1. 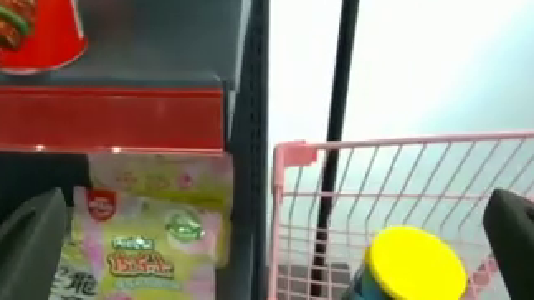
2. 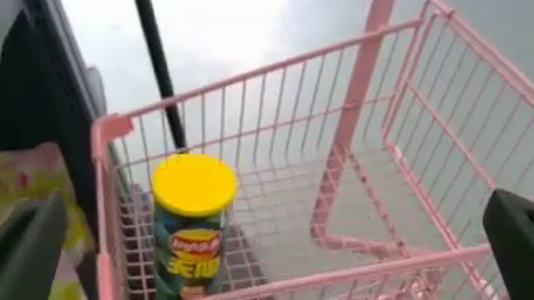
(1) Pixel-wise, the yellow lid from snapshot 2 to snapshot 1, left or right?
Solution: right
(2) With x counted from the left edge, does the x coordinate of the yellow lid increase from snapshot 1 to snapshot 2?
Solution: no
